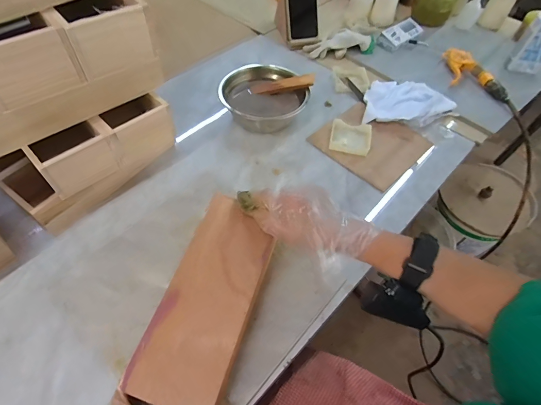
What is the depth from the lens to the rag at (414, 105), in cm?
66.0
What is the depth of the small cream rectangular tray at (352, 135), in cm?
61.9
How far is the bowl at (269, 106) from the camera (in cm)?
63.3
